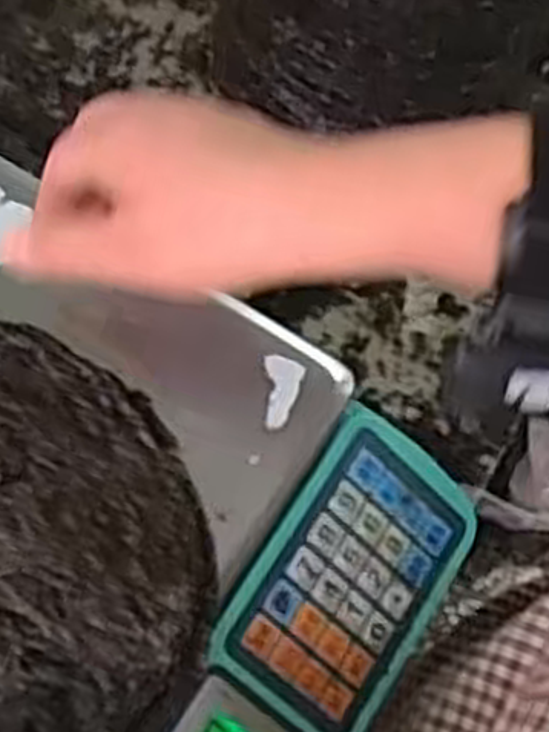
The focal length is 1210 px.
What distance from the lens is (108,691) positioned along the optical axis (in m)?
0.462

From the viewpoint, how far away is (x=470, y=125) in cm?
40.8

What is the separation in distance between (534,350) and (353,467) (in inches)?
6.27

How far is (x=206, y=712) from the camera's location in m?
0.525

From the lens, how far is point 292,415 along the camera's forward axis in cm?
54.2

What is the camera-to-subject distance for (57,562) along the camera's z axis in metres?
0.477

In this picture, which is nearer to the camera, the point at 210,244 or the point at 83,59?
the point at 210,244

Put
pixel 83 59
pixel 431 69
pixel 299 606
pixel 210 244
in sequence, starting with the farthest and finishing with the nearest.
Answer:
pixel 83 59, pixel 431 69, pixel 299 606, pixel 210 244

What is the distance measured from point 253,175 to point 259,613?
212mm

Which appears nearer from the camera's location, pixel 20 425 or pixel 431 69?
pixel 20 425

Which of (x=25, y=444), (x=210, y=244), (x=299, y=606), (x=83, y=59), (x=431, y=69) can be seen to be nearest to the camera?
(x=210, y=244)

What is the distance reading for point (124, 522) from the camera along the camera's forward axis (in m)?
0.490

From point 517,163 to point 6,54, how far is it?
509mm

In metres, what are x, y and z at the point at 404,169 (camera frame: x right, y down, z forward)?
(0.043, -0.066, 0.406)

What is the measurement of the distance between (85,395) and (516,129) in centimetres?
21.2

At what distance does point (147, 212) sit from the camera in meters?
0.431

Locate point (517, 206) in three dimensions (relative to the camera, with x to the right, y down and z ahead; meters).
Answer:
(0.079, -0.052, 0.399)

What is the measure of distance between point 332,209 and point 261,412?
0.150 metres

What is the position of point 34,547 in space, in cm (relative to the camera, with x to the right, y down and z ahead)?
(-9.5, 7.1, 47.8)

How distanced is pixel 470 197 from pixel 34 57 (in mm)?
499

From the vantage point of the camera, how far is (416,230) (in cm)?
40.7

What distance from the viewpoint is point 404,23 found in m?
0.692

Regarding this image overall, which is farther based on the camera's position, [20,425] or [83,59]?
[83,59]
